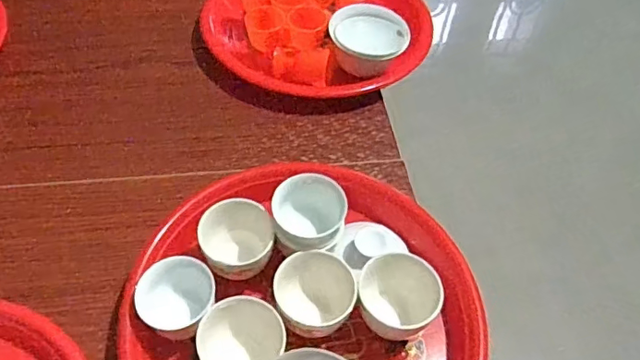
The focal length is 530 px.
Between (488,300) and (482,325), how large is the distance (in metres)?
0.641

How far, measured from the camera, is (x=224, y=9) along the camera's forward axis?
22.80 inches

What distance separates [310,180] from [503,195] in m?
0.662

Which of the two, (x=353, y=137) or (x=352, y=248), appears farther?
(x=353, y=137)

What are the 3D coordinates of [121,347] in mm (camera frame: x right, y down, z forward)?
(-136, 114, 358)

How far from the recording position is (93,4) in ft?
2.399

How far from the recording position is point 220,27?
57.5 cm

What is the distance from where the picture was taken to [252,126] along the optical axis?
20.75 inches

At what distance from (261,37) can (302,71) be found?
55mm

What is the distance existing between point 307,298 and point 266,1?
323 mm

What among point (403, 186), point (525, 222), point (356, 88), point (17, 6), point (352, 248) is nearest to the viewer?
point (352, 248)

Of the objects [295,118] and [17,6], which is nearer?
[295,118]

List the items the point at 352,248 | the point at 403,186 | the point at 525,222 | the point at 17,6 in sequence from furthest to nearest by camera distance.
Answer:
the point at 525,222 > the point at 17,6 > the point at 403,186 > the point at 352,248

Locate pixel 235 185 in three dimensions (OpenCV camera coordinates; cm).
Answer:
(-7.0, 0.4, 43.9)

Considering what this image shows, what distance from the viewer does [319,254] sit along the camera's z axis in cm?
39.1

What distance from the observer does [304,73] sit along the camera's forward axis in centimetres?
54.2

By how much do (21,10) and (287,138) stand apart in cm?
46.3

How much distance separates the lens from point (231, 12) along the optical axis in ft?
1.887

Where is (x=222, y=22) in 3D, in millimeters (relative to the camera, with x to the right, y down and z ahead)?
(-109, -176, 577)

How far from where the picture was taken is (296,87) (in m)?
0.544

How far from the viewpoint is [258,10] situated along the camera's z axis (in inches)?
21.65

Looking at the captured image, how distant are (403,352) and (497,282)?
24.88 inches

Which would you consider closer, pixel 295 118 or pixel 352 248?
pixel 352 248
